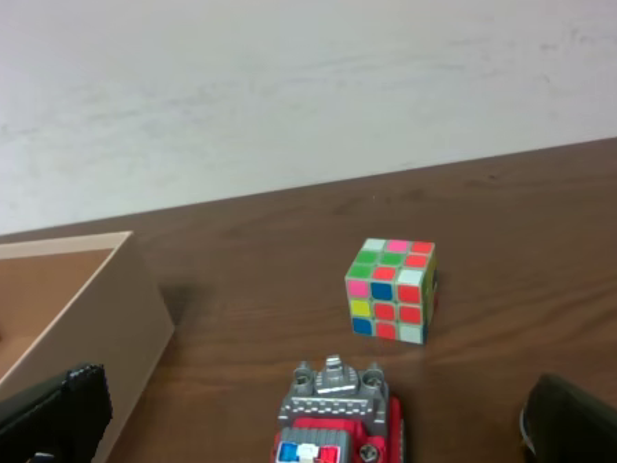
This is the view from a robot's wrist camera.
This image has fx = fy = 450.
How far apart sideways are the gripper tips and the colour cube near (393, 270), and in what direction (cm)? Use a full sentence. The side-to-side move that centers the gripper on the colour cube near (393, 270) is 5.5 cm to the right.
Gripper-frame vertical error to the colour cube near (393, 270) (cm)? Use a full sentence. In the gripper's own frame, the vertical correction needed to align with the colour cube near (393, 270) is 8.1 cm down.
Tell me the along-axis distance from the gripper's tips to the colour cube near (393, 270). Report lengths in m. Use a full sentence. For the fingertips to be even with the colour cube near (393, 270), the arm must advance 0.210 m.
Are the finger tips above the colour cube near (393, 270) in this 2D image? No.
